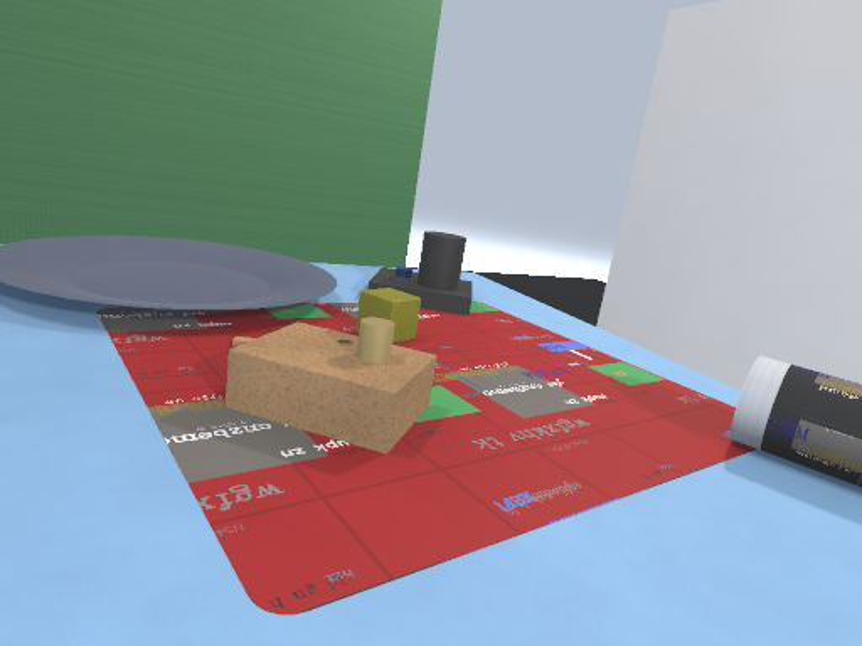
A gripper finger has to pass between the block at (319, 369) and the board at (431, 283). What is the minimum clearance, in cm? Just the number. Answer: 19.2
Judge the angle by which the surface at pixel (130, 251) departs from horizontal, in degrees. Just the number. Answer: 15
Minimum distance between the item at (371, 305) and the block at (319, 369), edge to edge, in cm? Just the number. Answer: 8.1
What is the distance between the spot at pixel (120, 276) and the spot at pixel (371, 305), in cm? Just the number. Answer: 20.2
